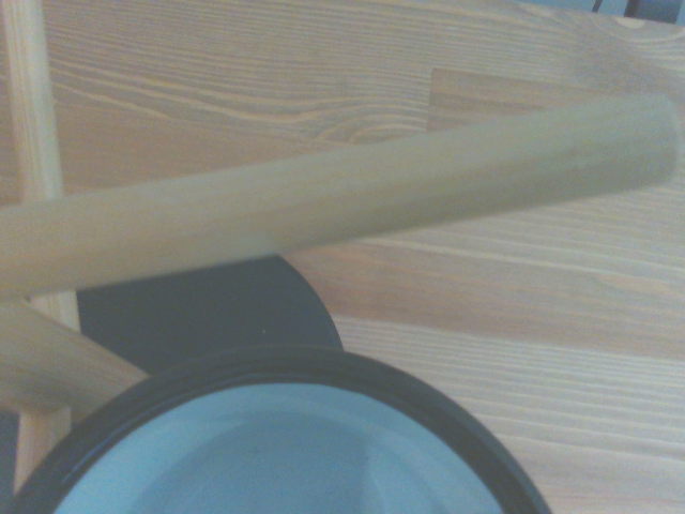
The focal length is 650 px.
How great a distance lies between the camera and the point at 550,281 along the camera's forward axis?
0.294 metres

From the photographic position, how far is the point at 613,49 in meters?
0.325

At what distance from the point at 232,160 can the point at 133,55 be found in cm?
7.1

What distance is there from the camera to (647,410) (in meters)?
0.282

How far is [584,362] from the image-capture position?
11.25 inches

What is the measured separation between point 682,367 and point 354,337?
0.145 metres

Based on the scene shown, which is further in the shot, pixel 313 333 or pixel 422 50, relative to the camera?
pixel 422 50

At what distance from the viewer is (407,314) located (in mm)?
287

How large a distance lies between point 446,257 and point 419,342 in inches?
1.61

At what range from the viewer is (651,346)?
28.9 centimetres

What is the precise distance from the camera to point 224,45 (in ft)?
1.032

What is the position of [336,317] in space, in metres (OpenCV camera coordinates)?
(-0.001, 0.023, 0.284)

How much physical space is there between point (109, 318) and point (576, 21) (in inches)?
10.43

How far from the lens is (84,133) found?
11.80 inches

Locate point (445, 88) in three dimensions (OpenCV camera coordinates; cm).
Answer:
(5.1, -8.5, 31.5)

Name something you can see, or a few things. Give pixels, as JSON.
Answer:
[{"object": "peg", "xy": [343, 193]}]

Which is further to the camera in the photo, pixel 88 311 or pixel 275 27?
pixel 275 27
